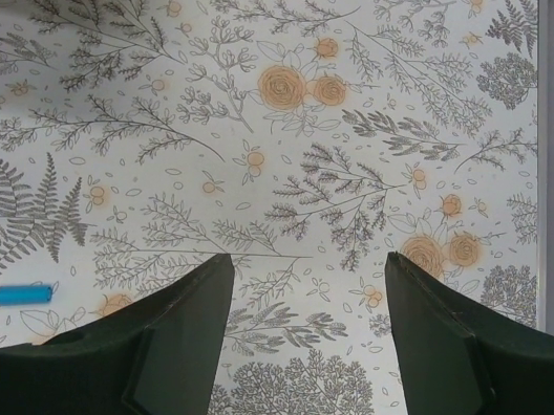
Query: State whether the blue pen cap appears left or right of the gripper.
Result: left
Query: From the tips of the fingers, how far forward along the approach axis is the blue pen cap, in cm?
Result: approx. 4.5 centimeters
